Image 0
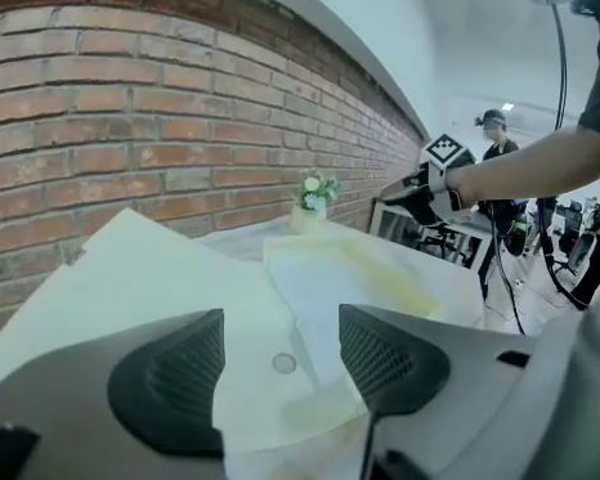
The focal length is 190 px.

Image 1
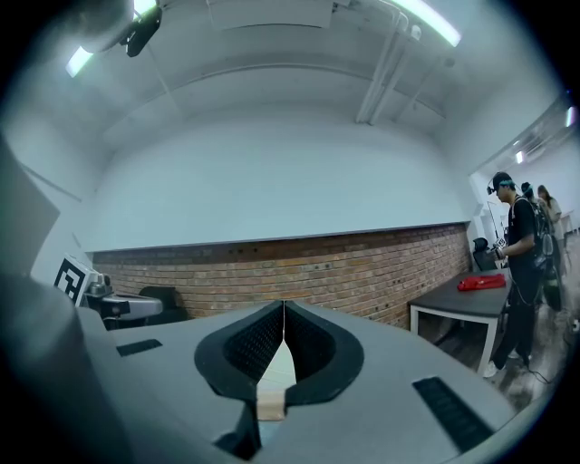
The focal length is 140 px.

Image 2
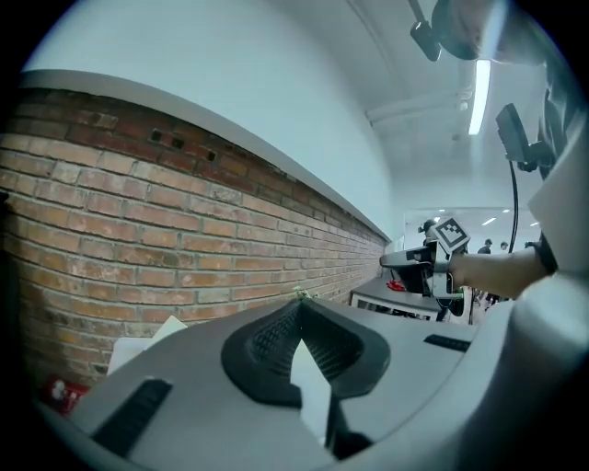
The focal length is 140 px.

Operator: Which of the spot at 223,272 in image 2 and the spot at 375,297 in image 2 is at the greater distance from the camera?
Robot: the spot at 375,297 in image 2
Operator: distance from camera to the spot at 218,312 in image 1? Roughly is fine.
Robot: around 35 inches
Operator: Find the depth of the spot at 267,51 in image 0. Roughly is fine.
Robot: around 16 inches
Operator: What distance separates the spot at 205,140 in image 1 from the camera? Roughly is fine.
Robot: around 44 inches
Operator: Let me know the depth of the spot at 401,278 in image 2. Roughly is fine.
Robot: around 11 inches
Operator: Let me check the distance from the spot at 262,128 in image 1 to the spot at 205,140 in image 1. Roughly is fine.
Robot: around 23 inches
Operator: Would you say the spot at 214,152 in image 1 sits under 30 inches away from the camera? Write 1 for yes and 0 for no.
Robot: 0
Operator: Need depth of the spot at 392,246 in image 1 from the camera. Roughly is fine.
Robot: around 42 inches
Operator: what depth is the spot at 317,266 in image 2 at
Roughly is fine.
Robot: around 33 inches
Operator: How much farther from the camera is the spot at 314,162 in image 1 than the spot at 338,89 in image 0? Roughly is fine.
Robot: 16 inches
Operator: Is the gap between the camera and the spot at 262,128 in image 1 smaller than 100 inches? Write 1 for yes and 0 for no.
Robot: 1
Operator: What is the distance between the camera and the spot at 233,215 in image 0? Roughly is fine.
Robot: around 21 inches
